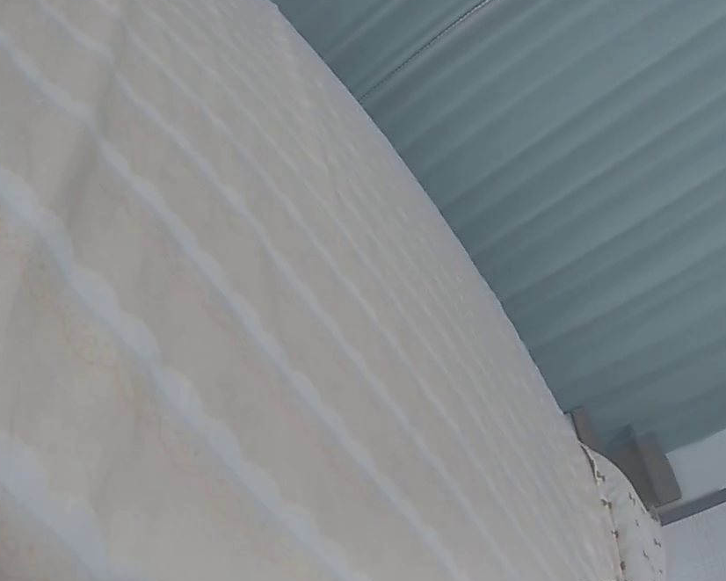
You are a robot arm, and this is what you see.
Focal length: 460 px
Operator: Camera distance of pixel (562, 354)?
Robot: Close to 161.4cm.
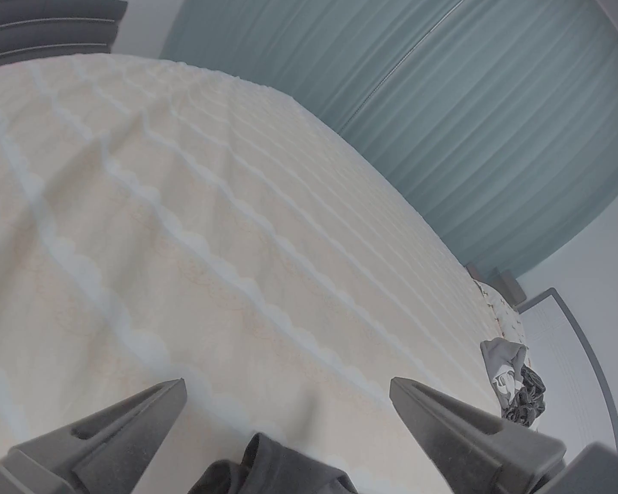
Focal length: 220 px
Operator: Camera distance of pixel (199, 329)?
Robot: Close to 11.7cm.
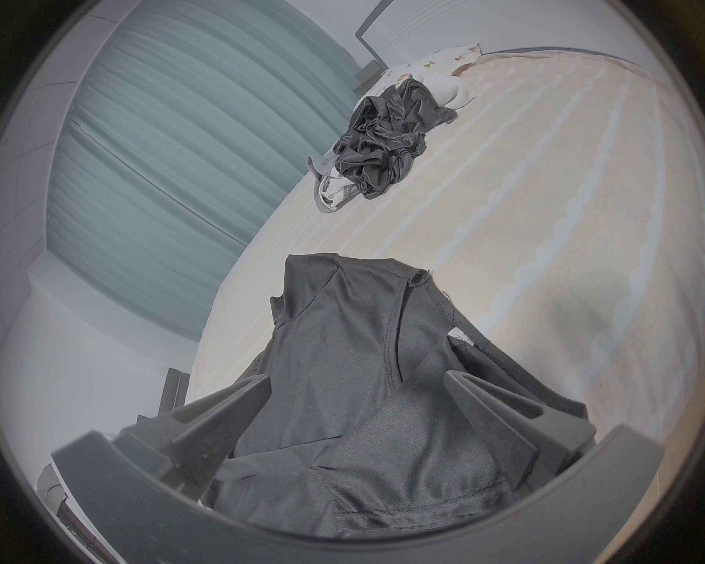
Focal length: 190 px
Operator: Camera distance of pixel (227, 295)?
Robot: Close to 92.3cm.
